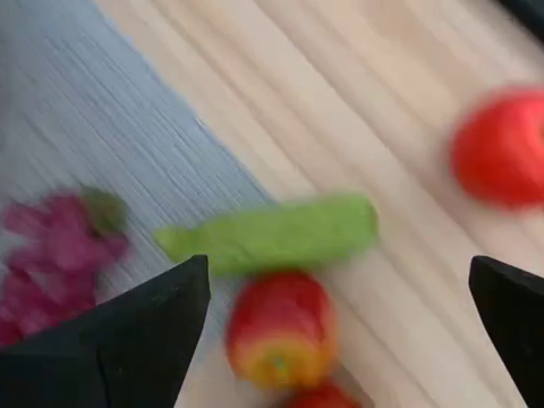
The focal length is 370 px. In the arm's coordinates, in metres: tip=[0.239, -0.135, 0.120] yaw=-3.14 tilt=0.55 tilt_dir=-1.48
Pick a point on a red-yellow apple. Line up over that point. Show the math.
Red-yellow apple: pixel (281, 326)
Where the gripper would land: (339, 274)
Error right in the image: about -0.030 m
Error up in the image: about -0.026 m
Image right, in the arm's axes = (cos(yaw), sin(yaw)) = (cos(-3.14), sin(-3.14)) = (-1.000, -0.002)
Image up, in the arm's axes = (-sin(yaw), cos(yaw)) = (0.002, -1.000)
Move = error right * image right + error up * image up = -0.030 * (-1.000, -0.002) + (-0.026) * (0.002, -1.000) = (0.030, 0.026) m
Target = tip + move = (0.239, -0.135) + (0.030, 0.026) = (0.269, -0.109) m
Distance to move = sqrt(0.030^2 + 0.026^2) = 0.040 m
Lined up to begin with (within 0.02 m)? 0.040 >= 0.02, so no
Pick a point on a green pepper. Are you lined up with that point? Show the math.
Green pepper: pixel (274, 234)
Where the gripper would land: (339, 274)
Error right in the image: about -0.036 m
Error up in the image: about 0.021 m
Image right, in the arm's axes = (cos(yaw), sin(yaw)) = (cos(-3.14), sin(-3.14)) = (-1.000, -0.002)
Image up, in the arm's axes = (-sin(yaw), cos(yaw)) = (0.002, -1.000)
Move = error right * image right + error up * image up = -0.036 * (-1.000, -0.002) + 0.021 * (0.002, -1.000) = (0.036, -0.021) m
Target = tip + move = (0.239, -0.135) + (0.036, -0.021) = (0.275, -0.156) m
Distance to move = sqrt(0.036^2 + (-0.021)^2) = 0.042 m
Lined up (within 0.02 m)? 0.042 >= 0.02, so no
